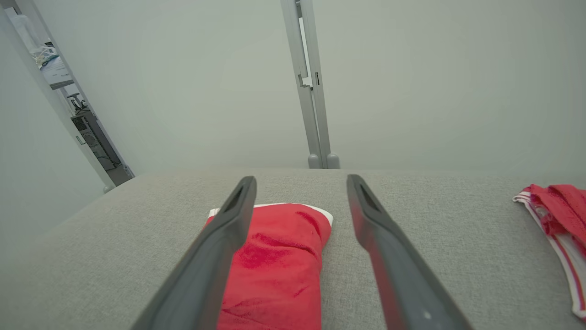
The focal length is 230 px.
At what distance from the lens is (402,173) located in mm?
381

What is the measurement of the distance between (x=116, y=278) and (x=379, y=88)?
2.215 feet

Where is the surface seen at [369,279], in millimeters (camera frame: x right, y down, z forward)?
(76, 114, 222)

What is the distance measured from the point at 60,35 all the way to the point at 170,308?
1365 millimetres

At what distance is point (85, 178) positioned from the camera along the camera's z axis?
0.852 meters

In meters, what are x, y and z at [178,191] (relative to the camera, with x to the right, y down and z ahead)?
(-0.238, 0.058, 0.469)

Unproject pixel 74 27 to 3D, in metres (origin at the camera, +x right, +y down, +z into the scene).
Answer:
(-0.852, -0.534, 0.830)

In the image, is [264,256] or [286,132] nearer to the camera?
[264,256]

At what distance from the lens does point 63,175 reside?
79.1cm

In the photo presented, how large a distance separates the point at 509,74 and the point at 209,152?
97.2cm

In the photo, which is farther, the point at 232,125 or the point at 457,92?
the point at 232,125

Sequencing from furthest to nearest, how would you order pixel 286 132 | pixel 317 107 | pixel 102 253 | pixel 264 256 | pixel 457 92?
pixel 286 132
pixel 317 107
pixel 457 92
pixel 102 253
pixel 264 256

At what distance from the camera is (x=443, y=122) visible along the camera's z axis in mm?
607

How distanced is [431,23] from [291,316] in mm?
643

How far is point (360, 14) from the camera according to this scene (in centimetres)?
54.6

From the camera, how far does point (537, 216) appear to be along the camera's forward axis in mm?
238

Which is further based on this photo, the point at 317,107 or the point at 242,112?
the point at 242,112

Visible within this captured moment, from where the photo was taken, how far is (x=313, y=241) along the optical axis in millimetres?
226

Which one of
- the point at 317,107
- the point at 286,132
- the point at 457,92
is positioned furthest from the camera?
the point at 286,132

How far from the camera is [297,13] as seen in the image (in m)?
0.595

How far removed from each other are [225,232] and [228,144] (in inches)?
33.47

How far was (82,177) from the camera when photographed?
0.842 metres

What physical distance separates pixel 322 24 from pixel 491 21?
37.7cm
